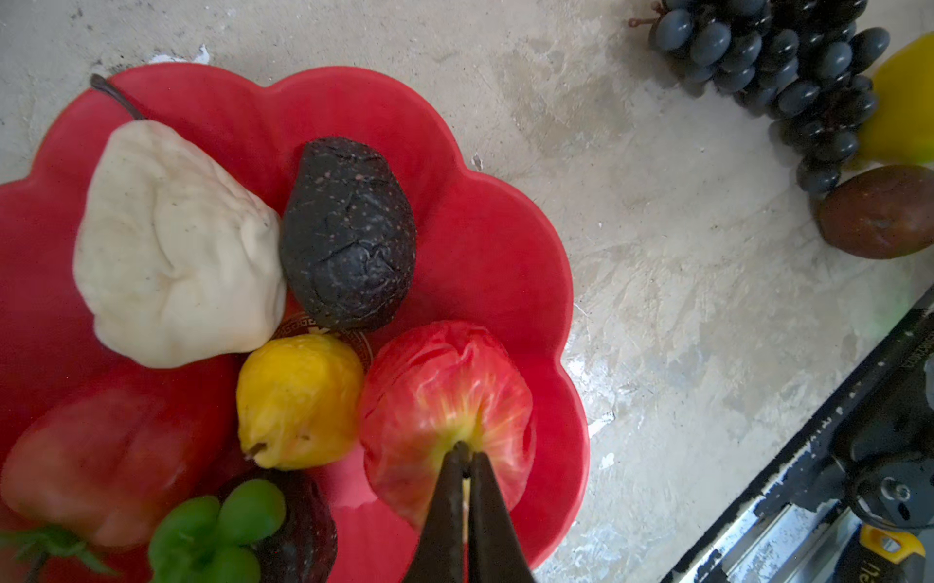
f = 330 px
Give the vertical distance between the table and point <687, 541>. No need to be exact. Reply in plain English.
Its height is 0 cm.
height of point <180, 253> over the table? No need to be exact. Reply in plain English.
It's 7 cm up.
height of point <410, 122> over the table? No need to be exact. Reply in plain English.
It's 5 cm up.
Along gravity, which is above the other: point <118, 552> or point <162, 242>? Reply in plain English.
Point <162, 242> is higher.
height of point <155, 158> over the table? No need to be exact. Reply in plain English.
It's 6 cm up.
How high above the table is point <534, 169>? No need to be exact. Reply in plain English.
Its height is 0 cm.
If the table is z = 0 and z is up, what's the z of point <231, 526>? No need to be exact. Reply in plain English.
It's 6 cm up.
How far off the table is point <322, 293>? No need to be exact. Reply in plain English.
It's 5 cm up.
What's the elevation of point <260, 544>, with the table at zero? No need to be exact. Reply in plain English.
Its height is 6 cm.
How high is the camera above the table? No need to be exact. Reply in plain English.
It's 19 cm up.
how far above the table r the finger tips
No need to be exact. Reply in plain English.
The drop is 9 cm.
